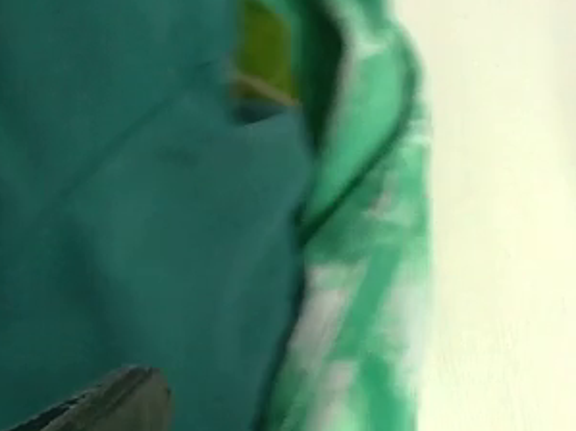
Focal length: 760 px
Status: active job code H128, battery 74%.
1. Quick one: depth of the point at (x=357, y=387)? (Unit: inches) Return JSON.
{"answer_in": 9.5}
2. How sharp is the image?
The image is blurry, with soft edges throughout.
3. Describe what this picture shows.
A dark teal fabric lies beside a lighter green and white patterned fabric, with a pale surface to the right and part of a dark object at the bottom left.
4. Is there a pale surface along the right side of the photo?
Yes, there is.
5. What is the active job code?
The active job code is H128.
